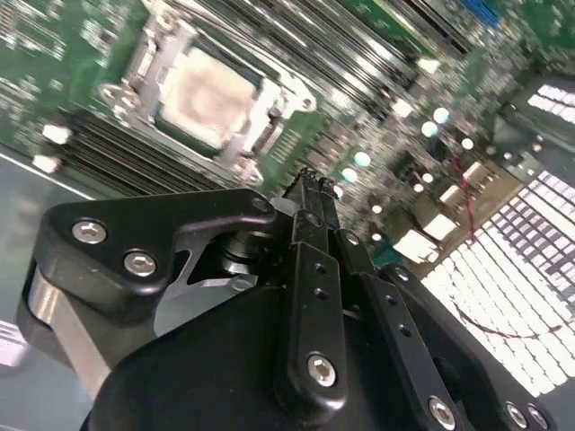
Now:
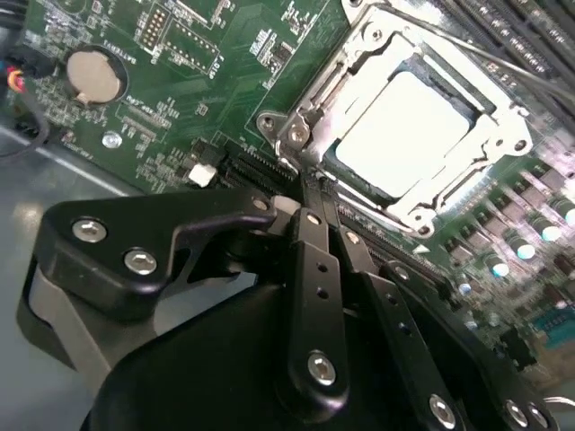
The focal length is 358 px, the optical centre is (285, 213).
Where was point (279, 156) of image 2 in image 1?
[121, 119]
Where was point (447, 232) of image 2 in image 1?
[274, 179]
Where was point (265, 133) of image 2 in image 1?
[108, 102]
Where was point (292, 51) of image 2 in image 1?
[114, 36]
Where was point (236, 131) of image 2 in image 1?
[86, 101]
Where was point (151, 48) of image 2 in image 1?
[6, 36]
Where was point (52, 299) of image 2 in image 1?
on the gripper
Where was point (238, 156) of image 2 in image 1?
[87, 120]
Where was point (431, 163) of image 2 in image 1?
[237, 120]
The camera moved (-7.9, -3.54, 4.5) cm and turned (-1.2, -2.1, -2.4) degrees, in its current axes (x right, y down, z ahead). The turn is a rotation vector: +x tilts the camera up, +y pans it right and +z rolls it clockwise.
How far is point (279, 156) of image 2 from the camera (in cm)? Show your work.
Same point in image 1: (121, 119)
Lens distortion: small
With the camera's turn undone = (121, 119) rotated by (1.2, 2.1, 2.4) degrees = (140, 106)
Disparity in x = 140 - 279 = -139 px
Pixels from centre = 140 - 285 = -145 px
Depth = (focal length * move right - pixels from centre * move ahead) / disparity = (358 * (-7.9) - (-145) * 4.5) / (-139) = (-2828.2 - (-652.5)) / (-139) = -2175.7 / (-139) = 15.7 cm
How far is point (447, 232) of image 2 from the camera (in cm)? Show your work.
Same point in image 1: (274, 179)
Lens distortion: small
With the camera's turn undone = (274, 179) rotated by (1.2, 2.1, 2.4) degrees = (289, 171)
Disparity in x = 289 - 447 = -158 px
Pixels from centre = 289 - 285 = 4 px
Depth = (focal length * move right - pixels from centre * move ahead) / disparity = (358 * (-7.9) - 4 * 4.5) / (-158) = (-2828.2 - 18) / (-158) = -2846.2 / (-158) = 18.0 cm
